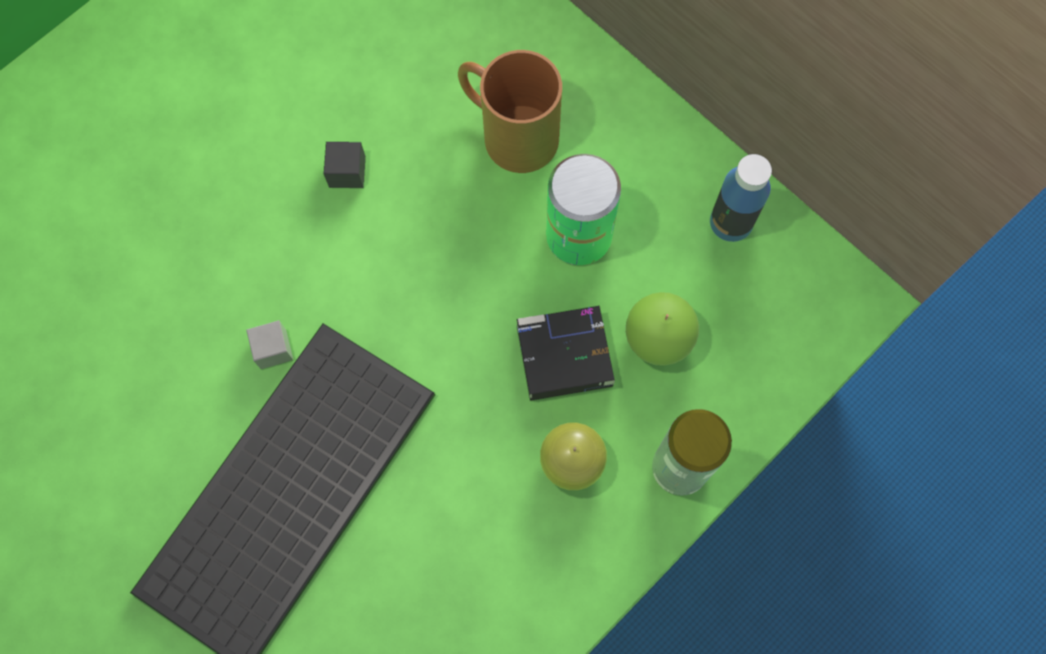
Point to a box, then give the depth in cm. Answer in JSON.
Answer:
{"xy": [565, 353], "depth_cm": 106.1}

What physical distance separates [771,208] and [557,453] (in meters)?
0.34

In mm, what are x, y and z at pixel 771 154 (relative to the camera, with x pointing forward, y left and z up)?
(1530, -337, 235)

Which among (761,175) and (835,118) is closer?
(761,175)

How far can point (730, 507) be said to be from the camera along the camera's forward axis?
6.361 feet

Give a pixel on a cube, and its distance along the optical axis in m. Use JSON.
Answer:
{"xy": [270, 344], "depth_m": 1.061}

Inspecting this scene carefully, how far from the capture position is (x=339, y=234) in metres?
1.13

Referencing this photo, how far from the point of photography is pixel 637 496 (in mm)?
1049

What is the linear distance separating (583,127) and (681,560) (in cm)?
98.5

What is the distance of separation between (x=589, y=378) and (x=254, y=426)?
0.32 metres

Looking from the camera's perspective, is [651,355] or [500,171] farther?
[500,171]

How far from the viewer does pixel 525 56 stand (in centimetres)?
107.0

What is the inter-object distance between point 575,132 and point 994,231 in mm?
499

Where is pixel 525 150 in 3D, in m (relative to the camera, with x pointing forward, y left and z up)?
(1.096, -0.003, 0.172)

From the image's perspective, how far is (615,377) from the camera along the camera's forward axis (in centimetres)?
108.3

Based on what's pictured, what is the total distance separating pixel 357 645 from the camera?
1011 millimetres

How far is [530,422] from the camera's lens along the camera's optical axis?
107.0cm

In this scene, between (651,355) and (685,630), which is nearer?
(651,355)

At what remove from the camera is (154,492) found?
1.05 metres
